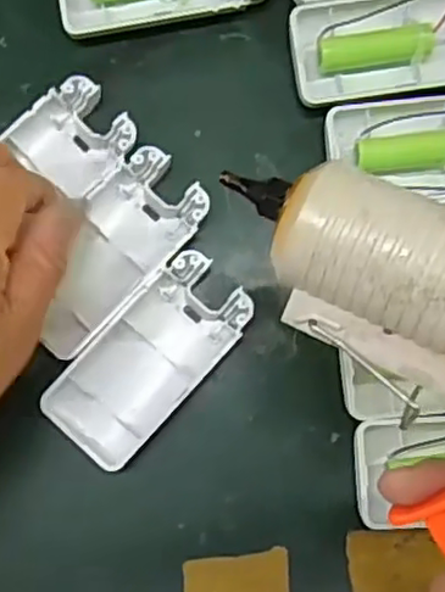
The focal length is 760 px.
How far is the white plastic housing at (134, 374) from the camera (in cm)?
32.8
